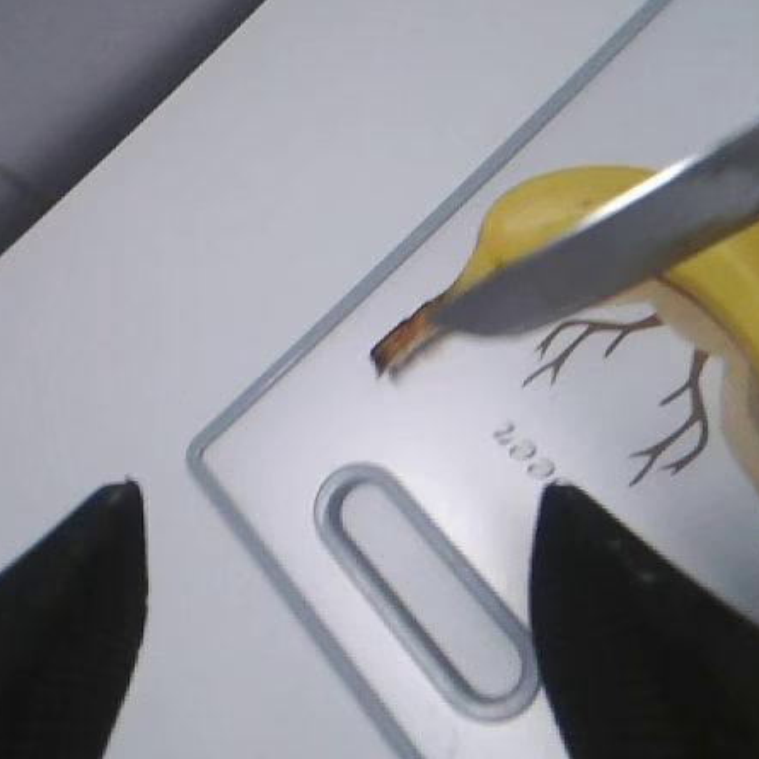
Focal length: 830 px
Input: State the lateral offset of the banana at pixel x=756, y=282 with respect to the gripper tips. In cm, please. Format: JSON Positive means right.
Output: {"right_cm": 14.6}
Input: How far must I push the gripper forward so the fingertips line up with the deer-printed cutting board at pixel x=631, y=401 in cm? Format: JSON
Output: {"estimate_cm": 18.6}
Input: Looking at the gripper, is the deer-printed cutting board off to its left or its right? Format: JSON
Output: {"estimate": "right"}
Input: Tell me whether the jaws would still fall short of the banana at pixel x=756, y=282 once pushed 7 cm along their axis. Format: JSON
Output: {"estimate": true}
